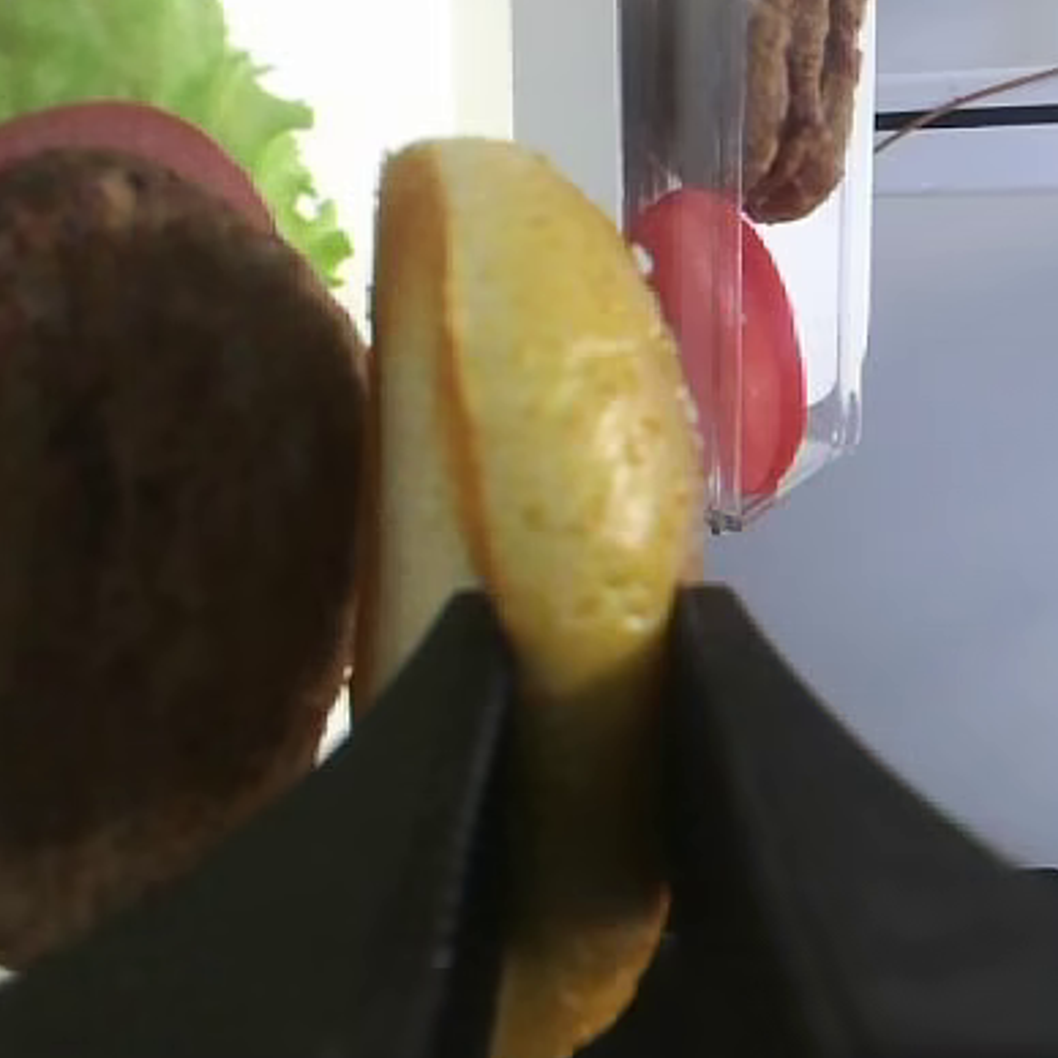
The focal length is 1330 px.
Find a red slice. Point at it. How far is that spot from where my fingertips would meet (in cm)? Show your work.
Where the fingertips would meet: at (587, 733), depth: about 12.1 cm
Red slice: at (732, 323), depth: about 31.7 cm
Ahead = object depth - fingertip depth = 31.7 - 12.1 = 19.6 cm
Right of the fingertips: about 3.6 cm
Down from the fingertips: about -5.2 cm
Straight-line distance = sqrt(ahead^2 + right^2 + down^2) = sqrt(19.6^2 + 3.6^2 + (-5.2)^2) = 20.6 cm
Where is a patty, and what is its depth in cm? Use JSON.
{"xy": [61, 522], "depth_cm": 13.3}
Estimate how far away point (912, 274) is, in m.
1.44
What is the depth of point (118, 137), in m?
0.15
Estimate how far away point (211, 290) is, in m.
0.15
